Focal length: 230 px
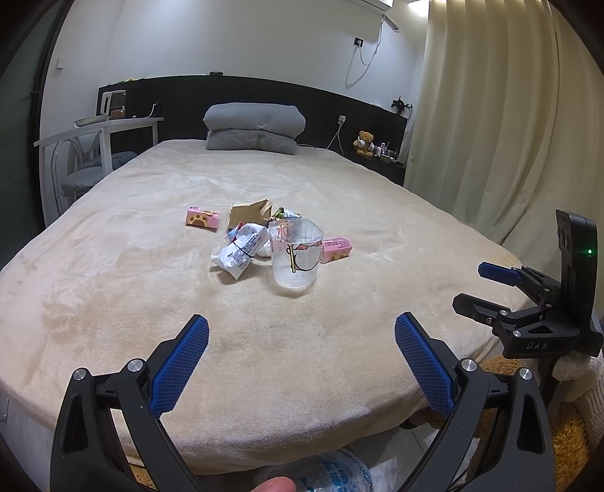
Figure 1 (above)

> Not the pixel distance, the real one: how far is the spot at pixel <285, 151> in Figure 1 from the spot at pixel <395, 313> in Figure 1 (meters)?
1.430 m
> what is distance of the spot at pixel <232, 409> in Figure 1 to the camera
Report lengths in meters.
0.173 m
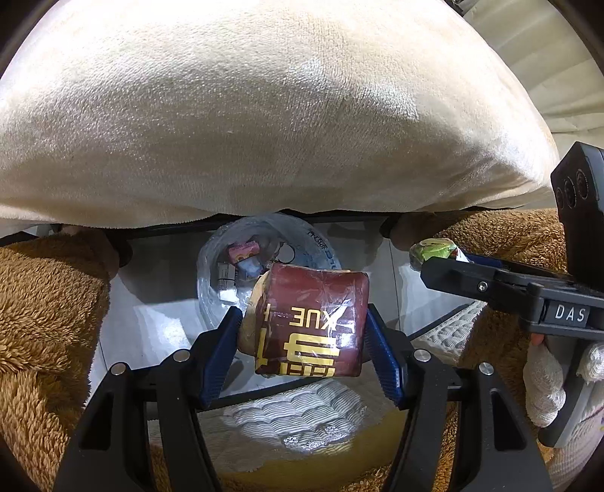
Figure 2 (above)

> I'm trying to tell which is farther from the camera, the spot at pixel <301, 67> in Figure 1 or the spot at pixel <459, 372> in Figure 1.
the spot at pixel <301, 67> in Figure 1
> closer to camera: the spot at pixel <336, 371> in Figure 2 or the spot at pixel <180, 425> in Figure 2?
the spot at pixel <180, 425> in Figure 2
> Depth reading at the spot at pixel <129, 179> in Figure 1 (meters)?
0.614 m
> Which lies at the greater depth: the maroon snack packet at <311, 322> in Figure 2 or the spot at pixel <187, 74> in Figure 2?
the maroon snack packet at <311, 322> in Figure 2
